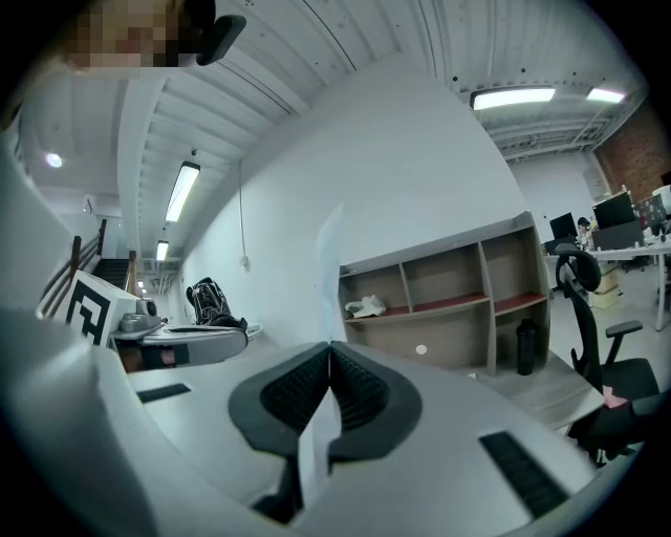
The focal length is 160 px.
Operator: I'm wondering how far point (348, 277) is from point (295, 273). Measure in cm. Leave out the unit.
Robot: 40.8
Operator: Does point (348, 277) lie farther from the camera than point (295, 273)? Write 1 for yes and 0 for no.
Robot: 0
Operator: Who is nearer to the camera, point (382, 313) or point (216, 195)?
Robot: point (382, 313)
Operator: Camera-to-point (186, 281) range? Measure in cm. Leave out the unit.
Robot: 293.8
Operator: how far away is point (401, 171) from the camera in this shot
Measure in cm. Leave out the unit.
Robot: 70.7
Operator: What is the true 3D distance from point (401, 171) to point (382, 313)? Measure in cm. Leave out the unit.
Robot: 70.6
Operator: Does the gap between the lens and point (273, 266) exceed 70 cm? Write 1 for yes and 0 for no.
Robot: 1
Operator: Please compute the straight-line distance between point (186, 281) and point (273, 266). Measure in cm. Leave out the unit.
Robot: 350.6
